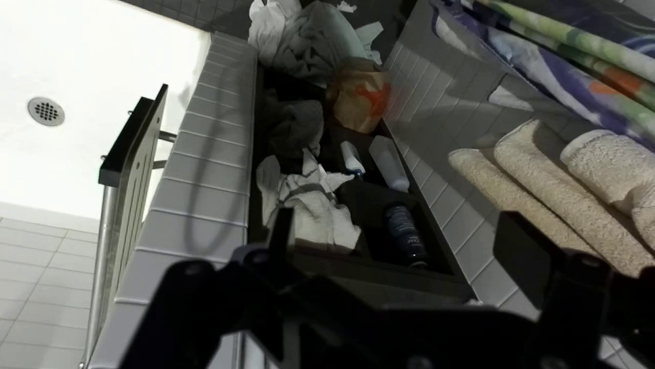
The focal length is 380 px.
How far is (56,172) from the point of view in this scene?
1.532 meters

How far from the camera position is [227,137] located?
74.7 cm

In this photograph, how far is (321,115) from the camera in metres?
1.005

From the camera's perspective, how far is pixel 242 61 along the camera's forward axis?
111.6 cm

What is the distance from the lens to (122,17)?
1222 mm

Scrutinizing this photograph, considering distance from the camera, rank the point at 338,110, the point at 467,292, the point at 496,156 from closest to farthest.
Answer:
the point at 496,156 < the point at 467,292 < the point at 338,110

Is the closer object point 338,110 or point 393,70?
point 338,110

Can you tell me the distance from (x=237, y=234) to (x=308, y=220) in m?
0.165

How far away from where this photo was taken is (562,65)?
1.729 feet

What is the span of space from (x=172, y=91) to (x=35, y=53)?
0.432 meters

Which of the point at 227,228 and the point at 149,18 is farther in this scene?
the point at 149,18

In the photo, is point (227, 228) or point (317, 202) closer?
point (227, 228)

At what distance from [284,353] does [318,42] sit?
1.253 meters

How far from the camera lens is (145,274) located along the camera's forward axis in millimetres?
446

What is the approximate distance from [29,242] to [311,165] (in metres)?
1.381

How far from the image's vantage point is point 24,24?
3.925ft

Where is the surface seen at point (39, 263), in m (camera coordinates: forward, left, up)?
(1.445, 1.108, -0.305)

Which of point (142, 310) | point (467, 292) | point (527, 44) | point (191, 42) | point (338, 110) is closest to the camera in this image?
point (142, 310)

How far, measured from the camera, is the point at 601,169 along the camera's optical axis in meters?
0.421

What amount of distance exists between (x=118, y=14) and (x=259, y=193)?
37.13 inches

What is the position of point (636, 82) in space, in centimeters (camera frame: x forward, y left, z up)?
(43.5, -35.8, 11.8)

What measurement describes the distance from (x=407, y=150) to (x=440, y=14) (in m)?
0.392

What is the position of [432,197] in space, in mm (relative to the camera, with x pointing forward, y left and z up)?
(951, -265, -32)
